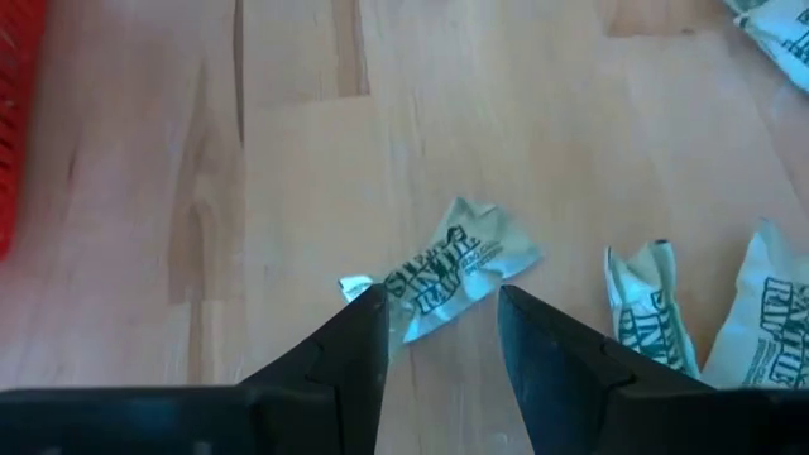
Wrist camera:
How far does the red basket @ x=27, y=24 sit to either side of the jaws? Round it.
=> 0.14 metres left
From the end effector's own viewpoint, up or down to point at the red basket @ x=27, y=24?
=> Up
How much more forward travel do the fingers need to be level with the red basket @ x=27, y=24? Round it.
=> 0.06 metres
